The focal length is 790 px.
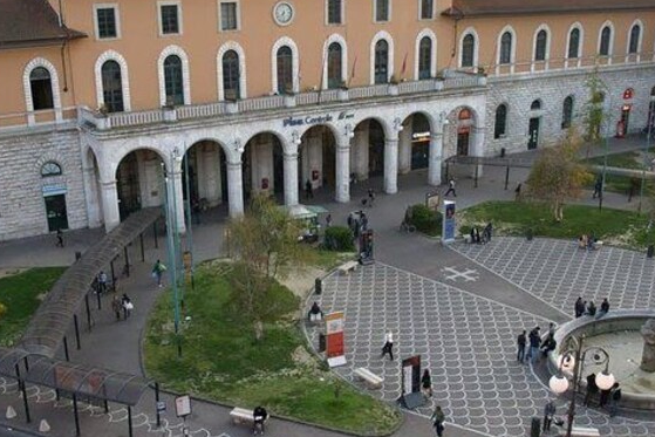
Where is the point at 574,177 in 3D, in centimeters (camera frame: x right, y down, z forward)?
(1339, -221, 4307)

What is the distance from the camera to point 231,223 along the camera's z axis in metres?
33.5

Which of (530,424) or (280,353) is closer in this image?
(530,424)

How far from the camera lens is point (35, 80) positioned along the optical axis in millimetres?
41006

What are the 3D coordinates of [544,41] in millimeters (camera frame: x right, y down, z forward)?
(15817, -12902, 58280)

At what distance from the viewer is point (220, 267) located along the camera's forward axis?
38.8m

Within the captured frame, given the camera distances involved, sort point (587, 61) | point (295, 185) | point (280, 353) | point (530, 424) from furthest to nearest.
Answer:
point (587, 61), point (295, 185), point (280, 353), point (530, 424)

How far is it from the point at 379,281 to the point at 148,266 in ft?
37.8

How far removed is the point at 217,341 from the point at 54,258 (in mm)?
12955

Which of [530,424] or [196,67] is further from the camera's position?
[196,67]

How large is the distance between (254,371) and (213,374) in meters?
1.50

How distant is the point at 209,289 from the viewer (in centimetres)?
3619

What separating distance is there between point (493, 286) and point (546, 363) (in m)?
7.82

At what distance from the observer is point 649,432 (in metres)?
25.0

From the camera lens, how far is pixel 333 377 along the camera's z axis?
28471 millimetres

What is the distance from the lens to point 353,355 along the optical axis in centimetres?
3022

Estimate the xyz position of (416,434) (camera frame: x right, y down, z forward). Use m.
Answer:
(2.81, 6.81, 24.80)

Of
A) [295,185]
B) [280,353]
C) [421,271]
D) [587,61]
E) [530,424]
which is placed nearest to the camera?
[530,424]

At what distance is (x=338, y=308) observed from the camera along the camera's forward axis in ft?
113

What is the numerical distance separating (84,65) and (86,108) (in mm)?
2331

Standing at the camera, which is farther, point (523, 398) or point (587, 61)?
point (587, 61)

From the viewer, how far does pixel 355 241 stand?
4182 cm

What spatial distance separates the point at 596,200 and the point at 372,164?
1525 centimetres
